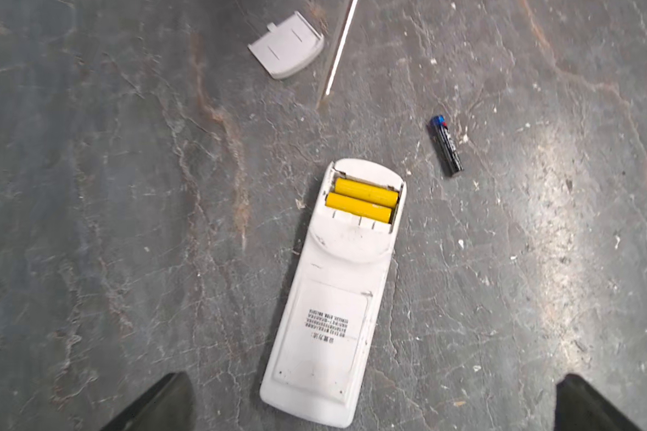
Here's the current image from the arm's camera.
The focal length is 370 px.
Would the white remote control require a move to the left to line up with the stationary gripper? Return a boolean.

false

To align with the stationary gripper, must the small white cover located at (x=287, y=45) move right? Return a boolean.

true

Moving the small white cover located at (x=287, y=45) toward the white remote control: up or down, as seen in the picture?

down

